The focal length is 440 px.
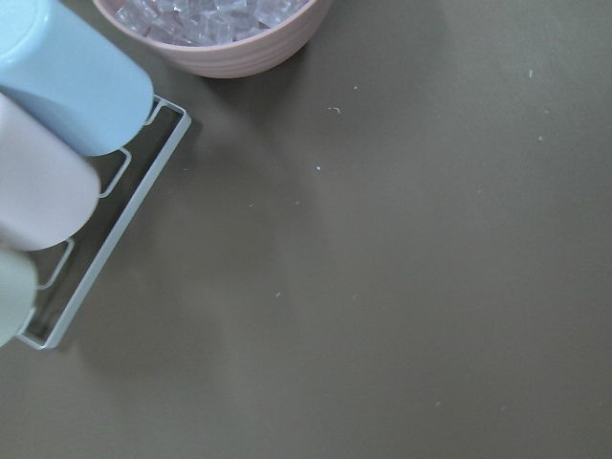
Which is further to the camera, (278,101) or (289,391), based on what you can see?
(278,101)

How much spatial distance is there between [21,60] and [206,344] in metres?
0.223

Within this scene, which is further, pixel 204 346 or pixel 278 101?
pixel 278 101

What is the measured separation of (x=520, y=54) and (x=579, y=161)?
104 mm

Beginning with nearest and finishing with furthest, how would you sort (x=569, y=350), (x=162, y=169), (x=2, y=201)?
(x=2, y=201) < (x=569, y=350) < (x=162, y=169)

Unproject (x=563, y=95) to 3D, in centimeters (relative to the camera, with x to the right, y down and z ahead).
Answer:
(21.2, -11.3, 36.5)

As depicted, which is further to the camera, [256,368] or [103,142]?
[256,368]

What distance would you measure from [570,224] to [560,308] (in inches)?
2.58

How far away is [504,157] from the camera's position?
35.8 cm

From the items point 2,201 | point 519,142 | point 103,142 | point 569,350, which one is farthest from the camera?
point 519,142

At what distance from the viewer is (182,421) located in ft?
1.101

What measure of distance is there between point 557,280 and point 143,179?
337 millimetres

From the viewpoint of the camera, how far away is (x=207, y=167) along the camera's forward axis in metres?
0.380

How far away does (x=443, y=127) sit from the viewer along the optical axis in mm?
369

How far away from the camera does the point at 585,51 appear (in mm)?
372

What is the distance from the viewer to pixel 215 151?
38.3 centimetres

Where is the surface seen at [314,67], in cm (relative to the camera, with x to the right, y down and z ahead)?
(0.7, -14.5, 39.3)

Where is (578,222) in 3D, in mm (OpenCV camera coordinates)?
(209, -8, 341)

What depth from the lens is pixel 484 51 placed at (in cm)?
38.1

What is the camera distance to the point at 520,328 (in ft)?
1.077

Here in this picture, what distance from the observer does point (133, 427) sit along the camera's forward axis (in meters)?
0.338

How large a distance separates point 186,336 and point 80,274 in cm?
10.5

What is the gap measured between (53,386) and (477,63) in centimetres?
43.7
